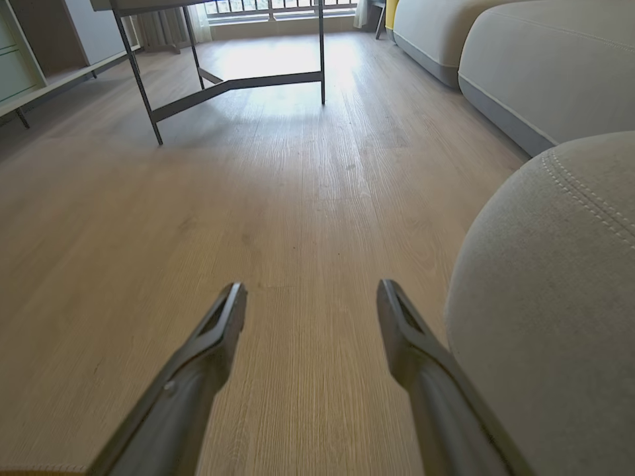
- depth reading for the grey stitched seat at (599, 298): 18.0cm
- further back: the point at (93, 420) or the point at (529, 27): the point at (529, 27)
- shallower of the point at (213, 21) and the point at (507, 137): the point at (507, 137)
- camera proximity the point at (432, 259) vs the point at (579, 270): the point at (579, 270)
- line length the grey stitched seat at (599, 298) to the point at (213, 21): 351.4cm
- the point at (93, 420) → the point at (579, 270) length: 56.9cm
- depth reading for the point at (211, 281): 62.2cm
